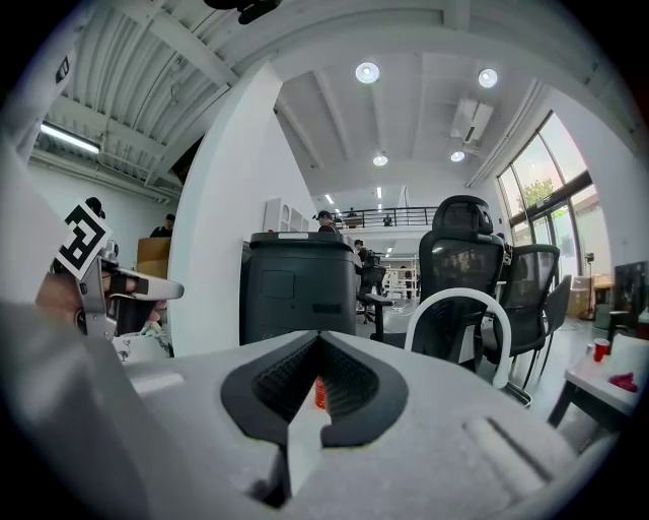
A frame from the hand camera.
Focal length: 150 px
Input: I'm trying to figure out how much farther back the spot at pixel (377, 211) is than the spot at pixel (399, 169). Any idea, in feet?
Output: ~3.4 ft
Input: The spot at pixel (290, 219) is less than 10 ft from camera, true?
Output: yep
Input: depth of the spot at pixel (438, 191) relative to the spot at pixel (408, 140), how much more
Answer in feet.
Output: ~3.0 ft
Input: How far back from the lens is the spot at pixel (278, 210), in feet?
Output: ~6.8 ft
Input: How far into the scene is the spot at pixel (400, 327), counting from the camera, in feet?
Output: ~8.6 ft
Input: how far between the spot at pixel (377, 211) and the spot at pixel (438, 191)
Answer in feet.
Output: ~8.8 ft
